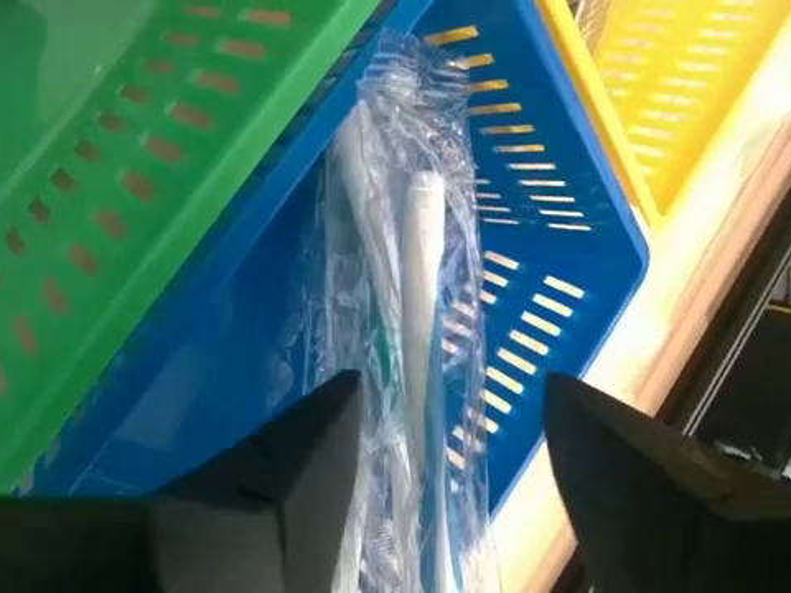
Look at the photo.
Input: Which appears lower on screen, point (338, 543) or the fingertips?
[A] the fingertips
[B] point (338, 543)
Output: B
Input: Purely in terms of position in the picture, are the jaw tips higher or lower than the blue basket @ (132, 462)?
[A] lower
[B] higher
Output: B
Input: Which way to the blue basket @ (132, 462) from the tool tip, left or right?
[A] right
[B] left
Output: B
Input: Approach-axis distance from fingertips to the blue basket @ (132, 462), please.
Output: 1.5 centimetres
